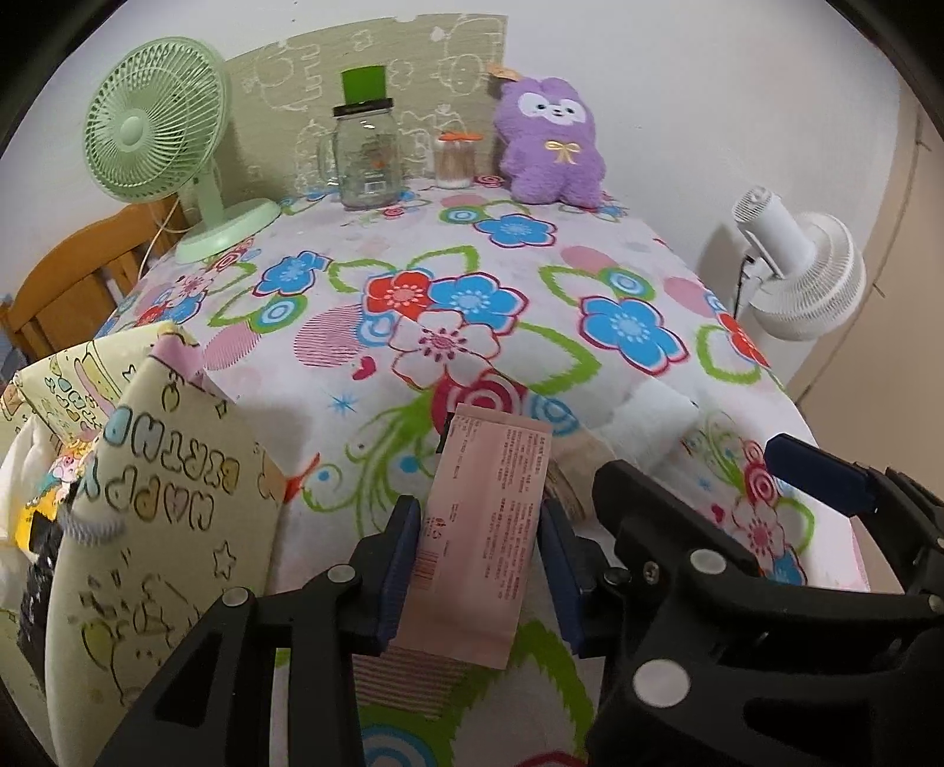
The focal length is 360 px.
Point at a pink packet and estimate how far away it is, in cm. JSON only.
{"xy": [479, 517], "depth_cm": 11.8}
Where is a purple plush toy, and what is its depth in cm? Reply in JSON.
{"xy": [552, 161], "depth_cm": 35.2}
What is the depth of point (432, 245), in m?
0.307
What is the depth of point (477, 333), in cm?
22.5
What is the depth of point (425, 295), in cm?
25.3
